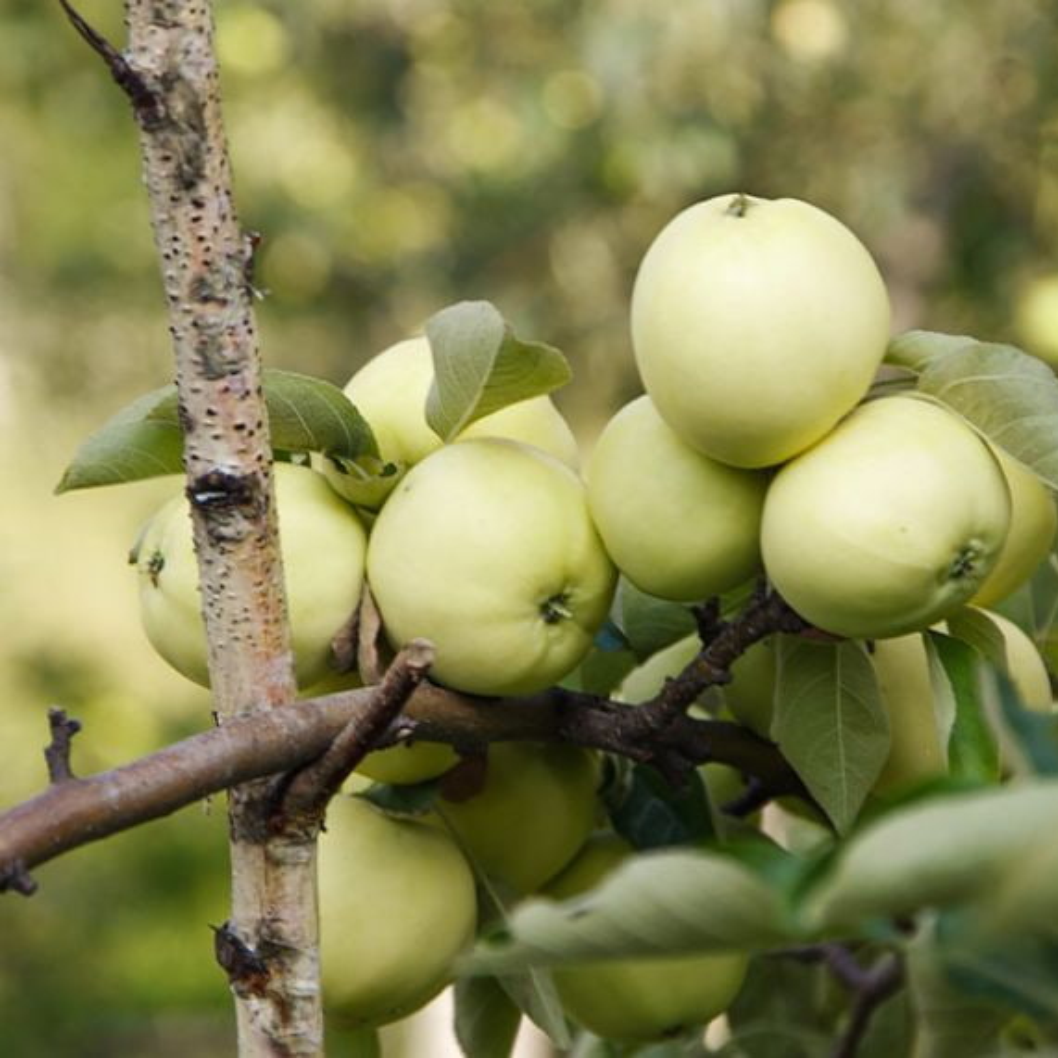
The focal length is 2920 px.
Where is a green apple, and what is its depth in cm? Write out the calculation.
Pixel: (756, 327)
Endpoints: (740, 466), (771, 201)
Size in the image = √((771 - 740)² + (466 - 201)²) = 267 px
Actual size ≈ 7.0 cm
Distance = focal length · actual size / size in the image = 2920 · 7.0 / 267 = 76.6 cm
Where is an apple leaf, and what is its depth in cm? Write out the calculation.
Pixel: (160, 432)
Endpoints: (75, 454), (356, 414)
Size in the image = √((356 - 75)² + (454 - 414)²) = 284 px
Actual size ≈ 7.8 cm
Distance = focal length · actual size / size in the image = 2920 · 7.8 / 284 = 80.2 cm
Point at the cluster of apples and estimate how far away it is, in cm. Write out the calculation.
Pixel: (653, 521)
Endpoints: (327, 840), (890, 321)
Size in the image = √((890 - 327)² + (840 - 321)²) = 766 px
Actual size ≈ 20.8 cm
Distance = focal length · actual size / size in the image = 2920 · 20.8 / 766 = 79.3 cm
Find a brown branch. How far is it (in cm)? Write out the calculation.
Pixel: (352, 740)
Endpoints: (280, 827), (432, 643)
Size in the image = √((432 - 280)² + (827 - 643)²) = 239 px
Actual size ≈ 5.9 cm
Distance = focal length · actual size / size in the image = 2920 · 5.9 / 239 = 72.1 cm
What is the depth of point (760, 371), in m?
0.755
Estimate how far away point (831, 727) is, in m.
0.815
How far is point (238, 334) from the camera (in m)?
0.743
